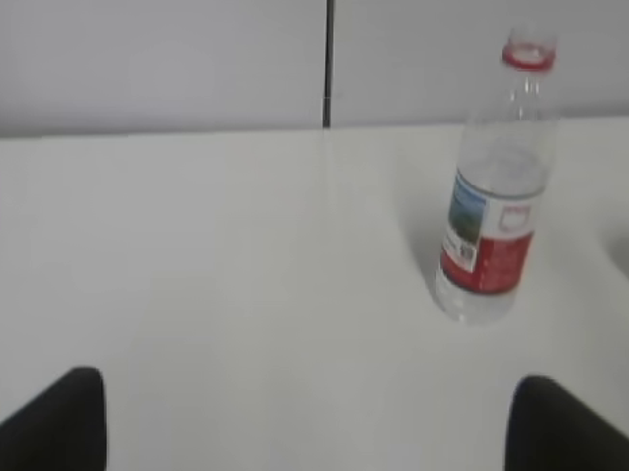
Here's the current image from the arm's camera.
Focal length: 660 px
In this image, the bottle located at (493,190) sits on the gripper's right.
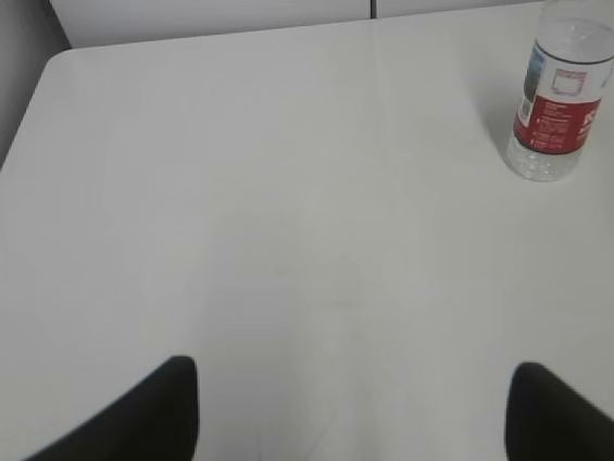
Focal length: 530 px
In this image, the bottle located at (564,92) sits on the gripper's right.
